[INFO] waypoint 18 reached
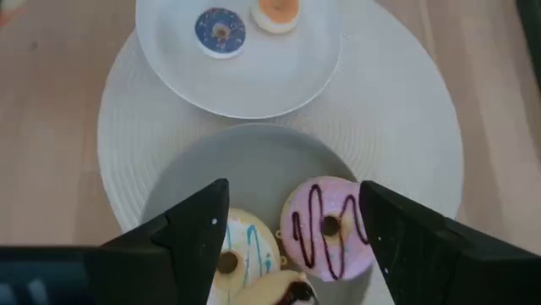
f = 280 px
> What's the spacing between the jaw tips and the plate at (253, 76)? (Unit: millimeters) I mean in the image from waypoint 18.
186mm
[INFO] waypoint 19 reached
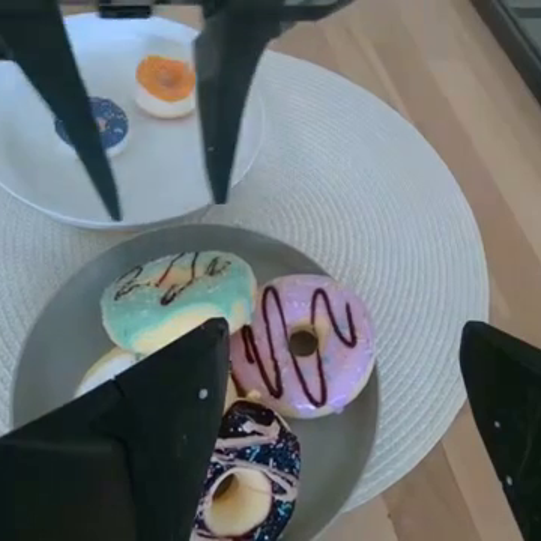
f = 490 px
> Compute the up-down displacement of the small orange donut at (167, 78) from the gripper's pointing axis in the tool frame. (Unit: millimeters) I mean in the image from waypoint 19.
up: 62mm
